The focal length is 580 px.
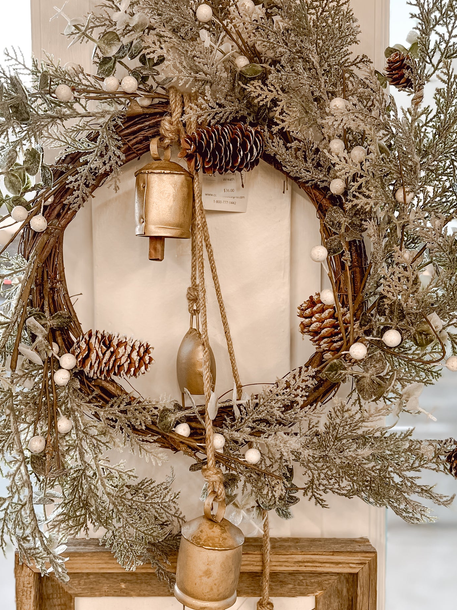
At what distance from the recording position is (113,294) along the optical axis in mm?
857

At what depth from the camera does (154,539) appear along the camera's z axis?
30.1 inches

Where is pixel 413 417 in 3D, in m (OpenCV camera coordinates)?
(0.33, 0.20, 1.06)

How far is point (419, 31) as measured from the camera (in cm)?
72

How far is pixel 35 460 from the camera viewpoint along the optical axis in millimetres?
728

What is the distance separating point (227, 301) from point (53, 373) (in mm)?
277

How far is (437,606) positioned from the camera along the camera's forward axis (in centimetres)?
129

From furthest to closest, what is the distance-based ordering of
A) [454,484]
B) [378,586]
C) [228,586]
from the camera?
[454,484] → [378,586] → [228,586]

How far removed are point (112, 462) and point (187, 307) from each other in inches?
10.3

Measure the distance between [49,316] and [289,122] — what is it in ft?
1.26

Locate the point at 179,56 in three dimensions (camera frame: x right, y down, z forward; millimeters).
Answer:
(-61, -304, 712)

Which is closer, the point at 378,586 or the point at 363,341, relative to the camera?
the point at 363,341

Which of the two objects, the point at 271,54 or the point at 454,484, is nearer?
the point at 271,54

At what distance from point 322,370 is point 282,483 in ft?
0.50

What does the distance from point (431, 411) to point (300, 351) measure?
0.20 metres

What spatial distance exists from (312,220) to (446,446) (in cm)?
36

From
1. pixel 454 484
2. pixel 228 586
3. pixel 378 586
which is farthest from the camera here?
pixel 454 484

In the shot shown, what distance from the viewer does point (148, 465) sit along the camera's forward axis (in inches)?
34.3

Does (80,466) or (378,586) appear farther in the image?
(378,586)

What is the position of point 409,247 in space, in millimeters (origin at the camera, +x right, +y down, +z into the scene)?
(237, -76, 772)

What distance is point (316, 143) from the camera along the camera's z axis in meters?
0.73

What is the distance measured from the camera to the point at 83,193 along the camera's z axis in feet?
2.36

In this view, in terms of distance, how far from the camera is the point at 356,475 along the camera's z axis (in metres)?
0.75
